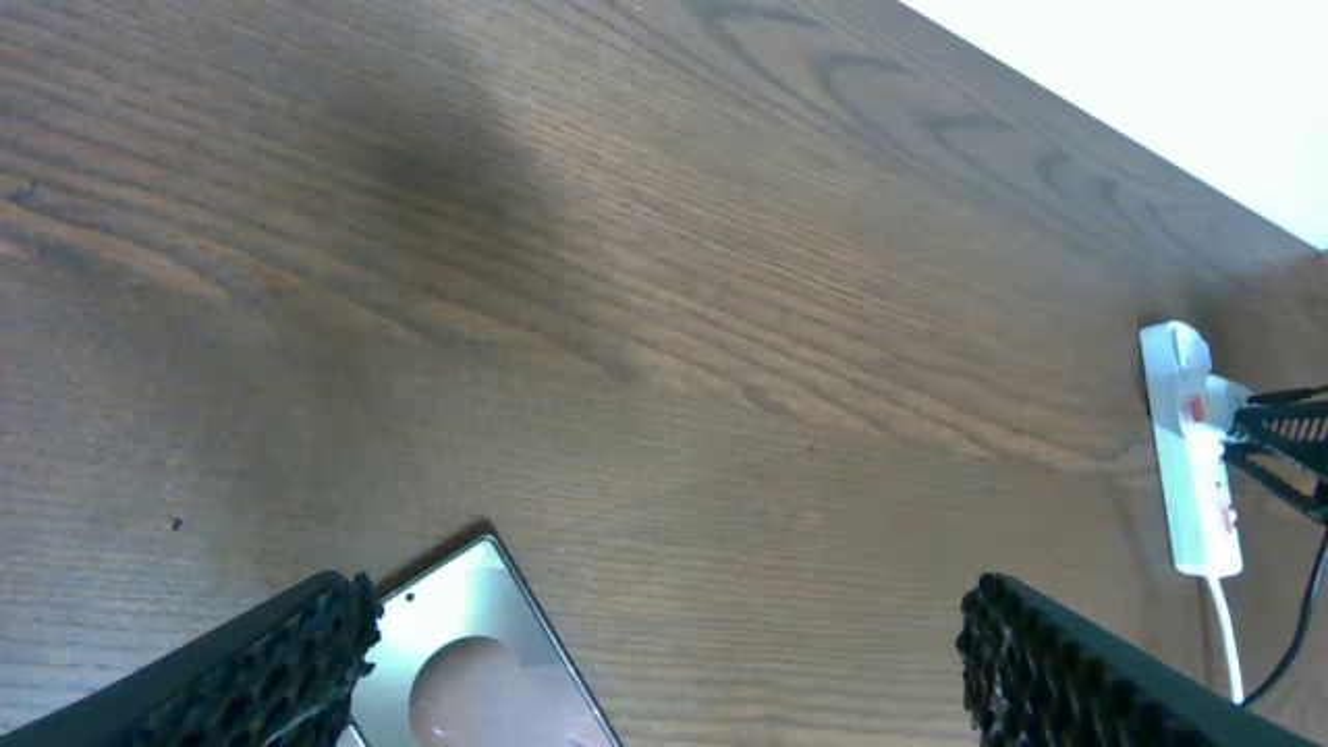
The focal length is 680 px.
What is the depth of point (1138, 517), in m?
0.517
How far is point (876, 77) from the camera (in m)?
0.487
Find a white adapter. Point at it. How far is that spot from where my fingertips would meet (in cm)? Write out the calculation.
Where the fingertips would meet: at (662, 612), depth ~ 9.5 cm
White adapter: at (1196, 401), depth ~ 51.8 cm
Ahead = object depth - fingertip depth = 51.8 - 9.5 = 42.3 cm
Right of the fingertips ~ 41.0 cm
Down from the fingertips ~ -1.2 cm
Total distance = sqrt(ahead**2 + right**2 + down**2) = sqrt(42.3**2 + 41.0**2 + (-1.2)**2) = 58.9 cm
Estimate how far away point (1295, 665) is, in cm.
58.4
